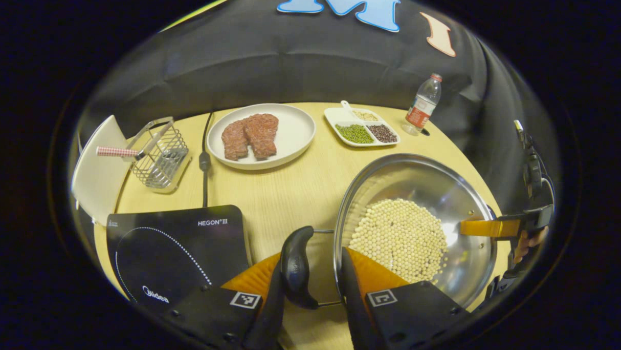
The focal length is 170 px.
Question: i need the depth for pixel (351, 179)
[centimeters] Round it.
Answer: 27 cm

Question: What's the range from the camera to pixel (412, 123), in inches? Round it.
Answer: 15 in

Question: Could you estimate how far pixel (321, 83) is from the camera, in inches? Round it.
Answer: 16 in

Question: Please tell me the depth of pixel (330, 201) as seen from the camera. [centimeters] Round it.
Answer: 24 cm

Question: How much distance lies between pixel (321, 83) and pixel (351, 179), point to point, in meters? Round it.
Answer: 0.33 m

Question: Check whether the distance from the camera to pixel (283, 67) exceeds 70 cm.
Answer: no

